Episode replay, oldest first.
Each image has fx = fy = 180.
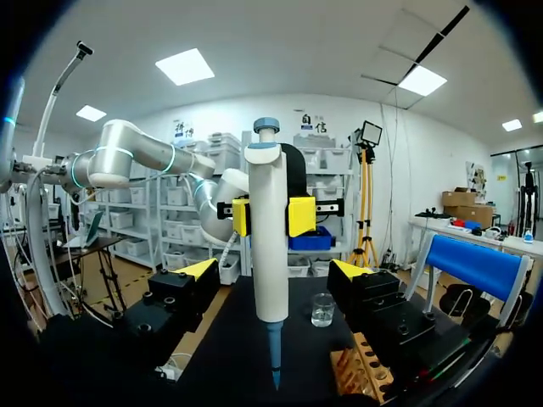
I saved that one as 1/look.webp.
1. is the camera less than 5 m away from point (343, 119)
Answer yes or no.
Yes.
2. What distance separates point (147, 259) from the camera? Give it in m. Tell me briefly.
Point (147, 259) sits 2.04 m from the camera.
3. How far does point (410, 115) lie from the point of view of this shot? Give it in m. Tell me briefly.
The scene depth at point (410, 115) is 2.22 m.
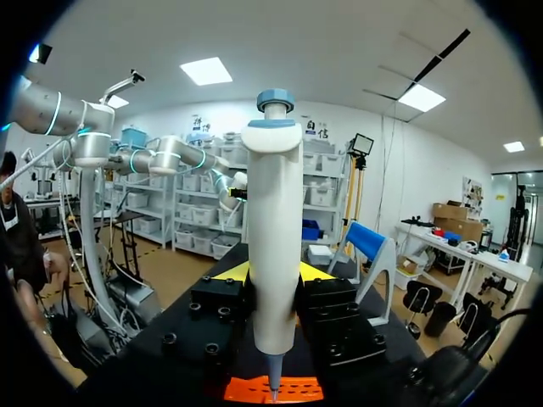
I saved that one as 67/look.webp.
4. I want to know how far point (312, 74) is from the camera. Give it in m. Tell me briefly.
The distance between the lens and point (312, 74) is 1.88 m.
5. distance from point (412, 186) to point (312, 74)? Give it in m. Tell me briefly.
The estimated distance from point (312, 74) to point (412, 186) is 2.47 m.
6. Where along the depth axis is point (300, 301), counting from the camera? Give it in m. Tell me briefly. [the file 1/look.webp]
Point (300, 301) is at a depth of 0.53 m.
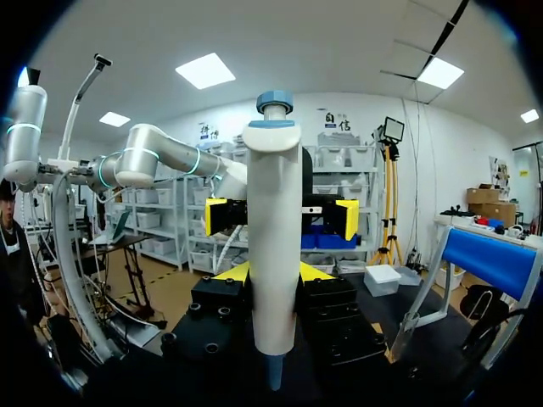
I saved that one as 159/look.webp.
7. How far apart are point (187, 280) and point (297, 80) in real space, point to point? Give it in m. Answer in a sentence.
A string stretched from point (187, 280) to point (297, 80) would measure 3.00 m.
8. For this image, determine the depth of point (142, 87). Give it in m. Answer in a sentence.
From the viewpoint of this photo, point (142, 87) is 1.66 m away.
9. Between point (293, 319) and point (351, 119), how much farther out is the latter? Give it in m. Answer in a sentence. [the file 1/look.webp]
Along the optical axis, point (351, 119) lies beyond point (293, 319) by 1.86 m.
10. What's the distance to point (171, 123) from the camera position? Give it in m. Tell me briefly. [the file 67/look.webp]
The photo places point (171, 123) at a depth of 2.89 m.
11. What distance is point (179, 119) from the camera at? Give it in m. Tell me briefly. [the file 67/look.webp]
Point (179, 119) is at a depth of 2.87 m.
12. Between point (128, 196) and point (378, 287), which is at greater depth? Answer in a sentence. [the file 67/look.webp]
When point (128, 196) and point (378, 287) are compared by camera distance, the farther is point (128, 196).
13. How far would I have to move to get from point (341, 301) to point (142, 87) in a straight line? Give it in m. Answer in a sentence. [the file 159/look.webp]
Measured point to point, point (341, 301) and point (142, 87) are 2.99 m apart.
